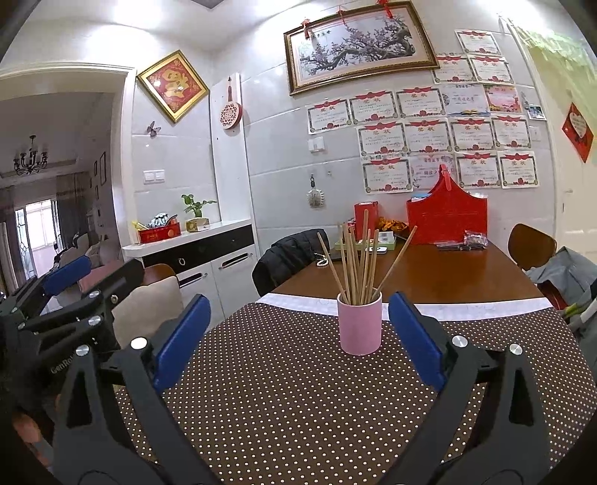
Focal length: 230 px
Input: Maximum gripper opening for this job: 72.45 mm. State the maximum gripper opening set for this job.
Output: The maximum gripper opening is set to 72.45 mm.
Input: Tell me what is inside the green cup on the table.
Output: The cup is pink, and it holds thin wooden sticks.
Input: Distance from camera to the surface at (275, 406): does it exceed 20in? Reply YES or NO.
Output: NO
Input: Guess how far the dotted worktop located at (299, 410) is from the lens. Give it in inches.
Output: ~10.1in
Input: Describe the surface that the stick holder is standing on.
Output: It stands on a table covered with a dark cloth with small light polka dots.
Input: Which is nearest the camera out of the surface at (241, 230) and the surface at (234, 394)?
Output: The surface at (234, 394)
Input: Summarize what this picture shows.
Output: Black gripper arms with blue pads reach toward a pink cup of wooden sticks on a dining table, in a home with certificates and a framed picture on the wall.
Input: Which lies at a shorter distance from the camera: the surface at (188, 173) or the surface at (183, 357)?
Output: The surface at (183, 357)
